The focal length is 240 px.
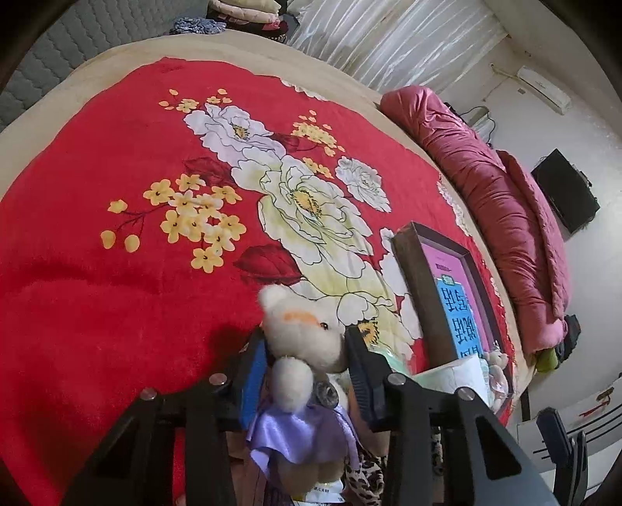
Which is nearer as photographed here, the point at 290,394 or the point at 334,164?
the point at 290,394

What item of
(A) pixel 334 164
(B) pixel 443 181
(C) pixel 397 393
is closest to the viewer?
(C) pixel 397 393

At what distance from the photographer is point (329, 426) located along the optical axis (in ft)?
0.296

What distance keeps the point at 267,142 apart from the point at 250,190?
11.2 centimetres

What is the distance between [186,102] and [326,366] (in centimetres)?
36.4

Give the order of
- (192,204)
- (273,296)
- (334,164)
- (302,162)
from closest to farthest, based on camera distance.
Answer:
(273,296) → (192,204) → (302,162) → (334,164)

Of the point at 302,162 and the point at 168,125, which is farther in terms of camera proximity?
the point at 302,162

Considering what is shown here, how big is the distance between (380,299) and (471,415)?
17.8 centimetres

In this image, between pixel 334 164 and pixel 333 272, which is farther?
pixel 334 164

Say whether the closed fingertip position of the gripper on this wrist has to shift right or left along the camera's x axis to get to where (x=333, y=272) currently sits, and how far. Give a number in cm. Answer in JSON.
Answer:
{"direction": "right", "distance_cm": 2.3}

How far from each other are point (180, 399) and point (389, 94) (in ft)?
4.095

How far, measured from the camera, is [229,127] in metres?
0.262

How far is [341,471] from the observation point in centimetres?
8.7

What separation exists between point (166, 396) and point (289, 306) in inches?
2.70

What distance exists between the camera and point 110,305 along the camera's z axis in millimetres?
112

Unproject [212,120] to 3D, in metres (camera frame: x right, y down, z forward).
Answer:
(-0.127, -0.201, 0.252)

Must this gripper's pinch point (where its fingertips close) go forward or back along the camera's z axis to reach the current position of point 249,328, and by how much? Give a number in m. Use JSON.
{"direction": "forward", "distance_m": 0.026}

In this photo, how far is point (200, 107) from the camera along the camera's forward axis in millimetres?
251

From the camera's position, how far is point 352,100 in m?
0.693

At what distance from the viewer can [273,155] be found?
27.7cm

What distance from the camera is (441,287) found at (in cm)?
31.6

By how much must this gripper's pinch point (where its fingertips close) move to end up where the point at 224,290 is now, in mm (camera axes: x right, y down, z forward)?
(-59, -22, 29)

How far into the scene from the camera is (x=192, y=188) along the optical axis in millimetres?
185

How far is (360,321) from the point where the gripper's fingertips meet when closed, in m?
0.086

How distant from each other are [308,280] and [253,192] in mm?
105

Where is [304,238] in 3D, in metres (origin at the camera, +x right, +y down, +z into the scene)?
(-0.004, -0.032, 0.226)

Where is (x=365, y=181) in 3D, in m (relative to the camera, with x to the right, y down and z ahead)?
(0.092, -0.147, 0.363)
